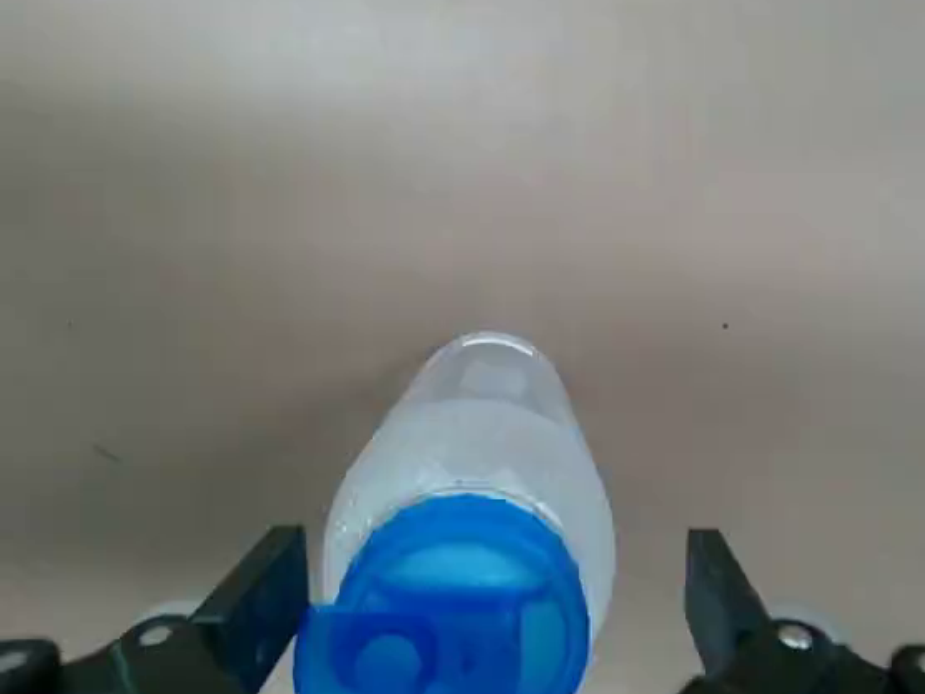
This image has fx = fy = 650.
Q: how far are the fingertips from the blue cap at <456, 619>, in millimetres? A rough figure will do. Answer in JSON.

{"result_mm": 35}

